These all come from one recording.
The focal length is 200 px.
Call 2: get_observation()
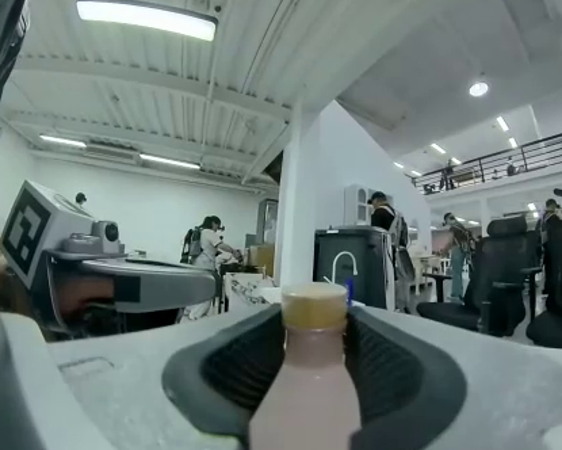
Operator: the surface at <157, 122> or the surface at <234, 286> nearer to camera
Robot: The surface at <234, 286>
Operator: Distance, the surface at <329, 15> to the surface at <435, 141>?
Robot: 22.1 feet
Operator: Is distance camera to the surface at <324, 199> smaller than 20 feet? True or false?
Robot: True
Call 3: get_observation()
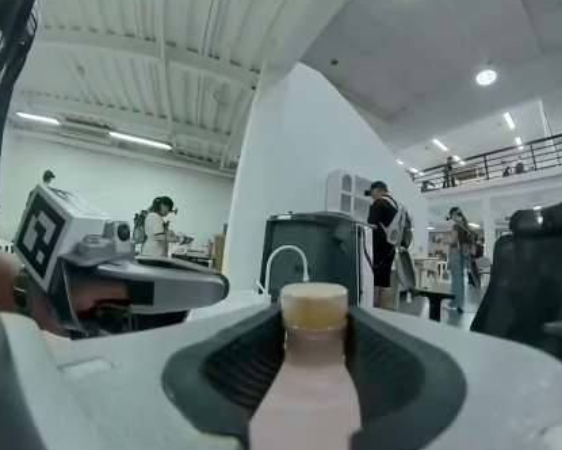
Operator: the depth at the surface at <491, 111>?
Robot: 11.0 feet
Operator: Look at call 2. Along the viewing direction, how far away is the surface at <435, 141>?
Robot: 18.0 feet
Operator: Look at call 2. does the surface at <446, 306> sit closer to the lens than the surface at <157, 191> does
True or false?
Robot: True
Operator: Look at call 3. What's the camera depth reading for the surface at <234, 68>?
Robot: 6.0 feet
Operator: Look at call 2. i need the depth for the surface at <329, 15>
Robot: 3.6 feet
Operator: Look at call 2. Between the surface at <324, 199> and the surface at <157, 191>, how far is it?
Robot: 12.9 feet
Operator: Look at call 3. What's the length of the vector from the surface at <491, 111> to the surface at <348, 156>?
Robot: 16.6 feet
